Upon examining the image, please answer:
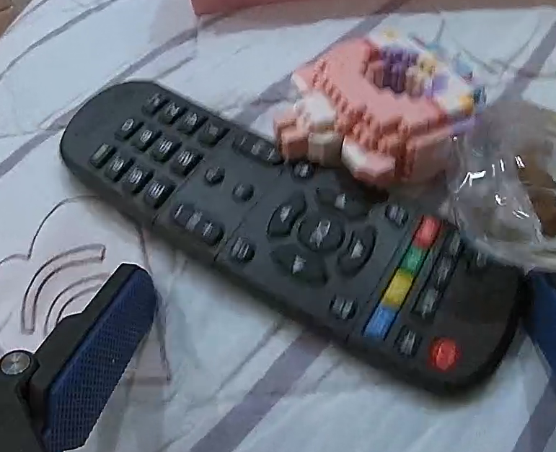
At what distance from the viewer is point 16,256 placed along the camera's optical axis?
132 mm

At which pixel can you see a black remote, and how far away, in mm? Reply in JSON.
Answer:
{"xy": [286, 227], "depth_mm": 113}

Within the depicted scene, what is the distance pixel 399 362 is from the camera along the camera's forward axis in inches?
3.75

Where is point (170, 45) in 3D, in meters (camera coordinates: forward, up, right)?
(0.179, 0.076, -0.049)

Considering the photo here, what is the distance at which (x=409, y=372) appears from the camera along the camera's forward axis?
0.311 feet

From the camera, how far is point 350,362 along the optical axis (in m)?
0.10

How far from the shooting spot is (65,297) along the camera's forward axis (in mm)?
122

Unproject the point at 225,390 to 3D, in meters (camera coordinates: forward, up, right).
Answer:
(0.105, -0.041, -0.014)

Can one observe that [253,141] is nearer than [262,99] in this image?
Yes

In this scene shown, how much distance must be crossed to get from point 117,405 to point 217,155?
0.251ft

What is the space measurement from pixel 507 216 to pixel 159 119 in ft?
0.35

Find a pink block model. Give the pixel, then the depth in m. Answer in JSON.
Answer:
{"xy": [380, 111], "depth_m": 0.113}

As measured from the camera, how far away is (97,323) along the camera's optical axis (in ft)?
0.30

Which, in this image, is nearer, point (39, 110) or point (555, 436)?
point (555, 436)

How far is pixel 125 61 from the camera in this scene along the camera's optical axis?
0.18 meters

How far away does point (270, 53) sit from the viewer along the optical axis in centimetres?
16.6

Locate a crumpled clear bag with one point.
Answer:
(533,198)

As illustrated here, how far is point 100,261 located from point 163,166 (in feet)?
0.11

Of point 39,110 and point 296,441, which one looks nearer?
point 296,441

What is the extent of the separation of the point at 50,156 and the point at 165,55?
0.214 ft
